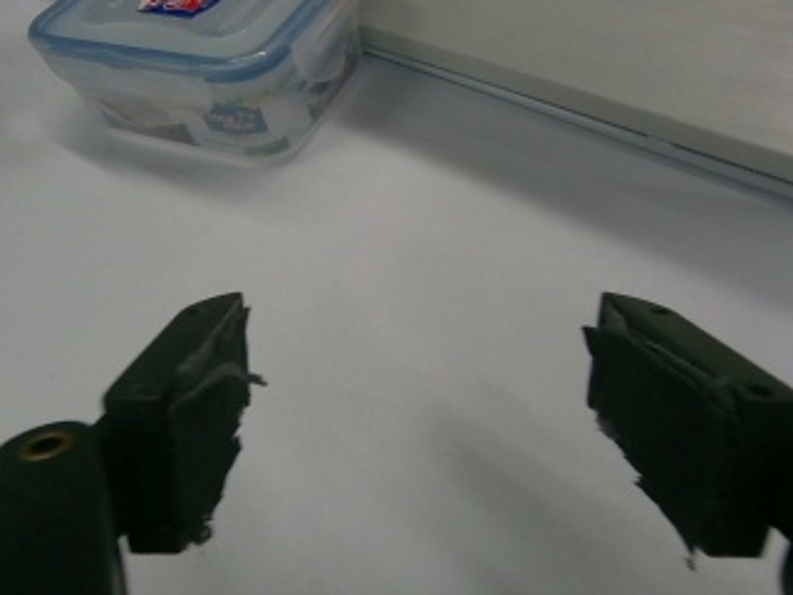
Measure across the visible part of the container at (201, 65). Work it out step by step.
Real size ≈ 11.5 cm
Opposite edges: (65, 80), (345, 80)
Apparent size = 345 - 65 = 280 px
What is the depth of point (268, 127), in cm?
20.6
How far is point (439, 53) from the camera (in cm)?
22.5
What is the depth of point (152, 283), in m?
0.20
